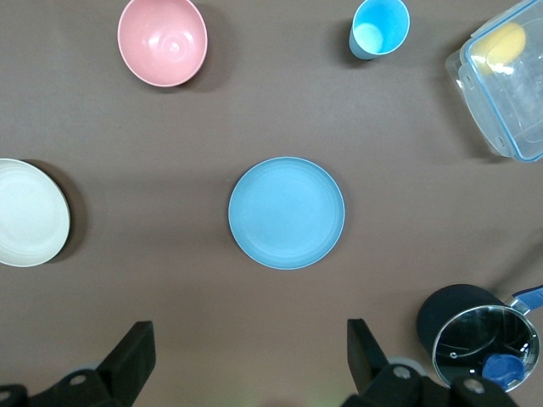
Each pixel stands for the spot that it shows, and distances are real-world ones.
**Question:** how far pixel (263, 18) from pixel (184, 65)
Answer in a sentence.
**Answer:** It's about 14.7 centimetres.

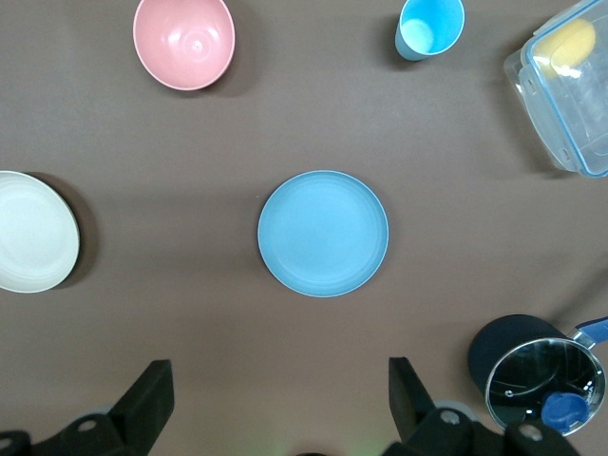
**Question:** how far pixel (529, 298) from pixel (266, 47)
Answer in a sentence.
**Answer:** It's about 56.5 centimetres.

